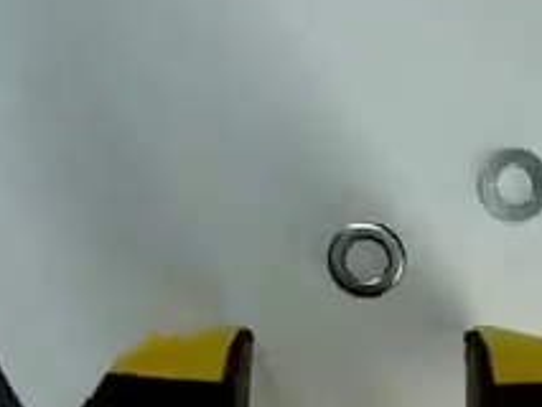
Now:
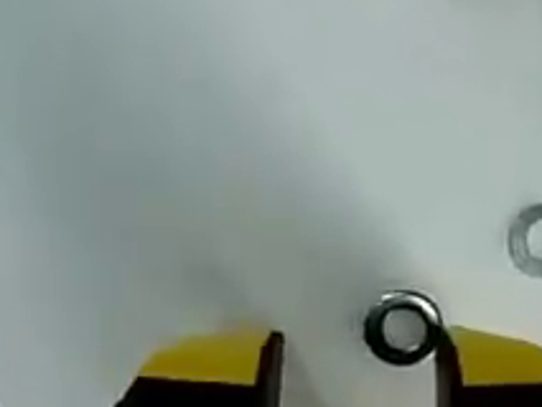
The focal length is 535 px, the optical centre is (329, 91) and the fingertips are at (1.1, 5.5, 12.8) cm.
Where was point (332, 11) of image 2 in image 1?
out of view
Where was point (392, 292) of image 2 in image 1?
[359, 222]
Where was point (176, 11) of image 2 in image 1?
out of view
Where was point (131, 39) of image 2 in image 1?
out of view
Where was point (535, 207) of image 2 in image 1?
[508, 152]
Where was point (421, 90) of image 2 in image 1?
[405, 29]
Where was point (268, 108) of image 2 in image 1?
[258, 37]
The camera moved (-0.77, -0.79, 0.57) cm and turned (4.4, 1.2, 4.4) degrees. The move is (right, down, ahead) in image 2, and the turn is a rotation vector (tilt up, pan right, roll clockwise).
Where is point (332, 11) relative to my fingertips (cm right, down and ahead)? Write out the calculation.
In image 1: out of view, so can't triangulate
Depth ~ 15.4 cm
Right of the camera = (x - centre x) * depth / focal length = (332 - 329) * 15.4 / 535 = 0.1 cm
Down from the camera = (y - centre y) * depth / focal length = (11 - 91) * 15.4 / 535 = -2.3 cm
From the fingertips = (right, down, depth) - fingertips = (0.1, -2.3, 15.4) - (1.1, 5.5, 12.8) = (-1.0, -7.8, 2.6) cm
Between the fingers? no
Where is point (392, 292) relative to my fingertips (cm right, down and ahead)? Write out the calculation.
In image 1: (359, 222)
Lens distortion: too large to triangulate
Depth ~ 13.1 cm
Right of the camera ~ 1.6 cm
Down from the camera ~ 5.2 cm
From the fingertips = (right, down, depth) - fingertips = (1.6, 5.2, 13.1) - (1.1, 5.5, 12.8) = (0.5, -0.3, 0.3) cm
Between the fingers? yes
